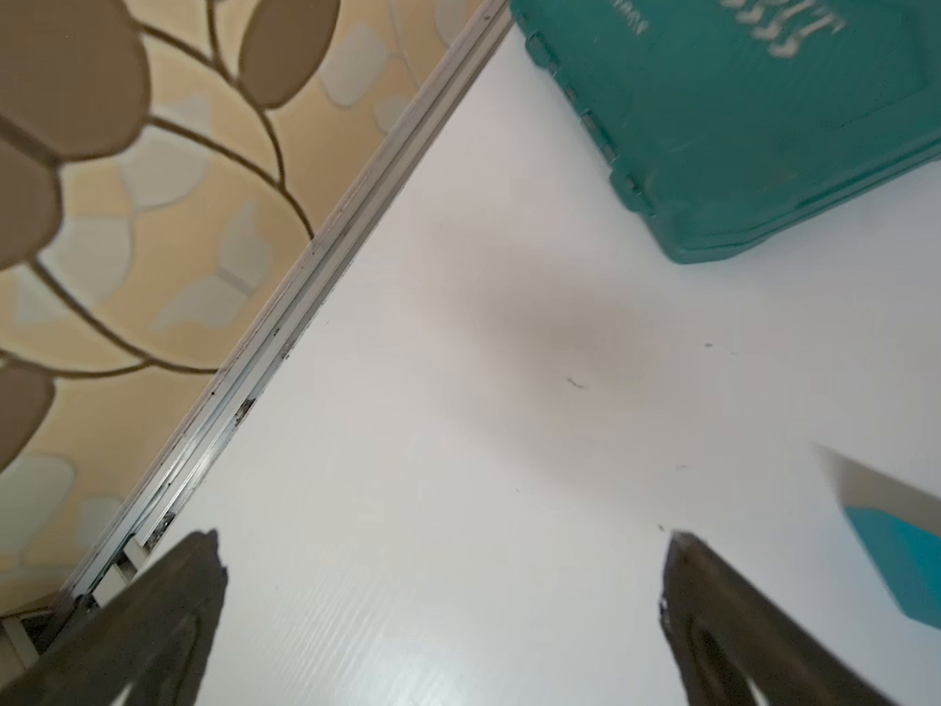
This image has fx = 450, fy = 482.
Compute the distance along the gripper's forward axis from the finger tips to the teal case at (773, 59). (Unit: m) Leave out the unit.
=> 0.192
What horizontal-and-vertical displacement aligns the gripper with the teal case at (773, 59), in m? Leave out the unit. Count right and down as positive.
=> 0.167, -0.087
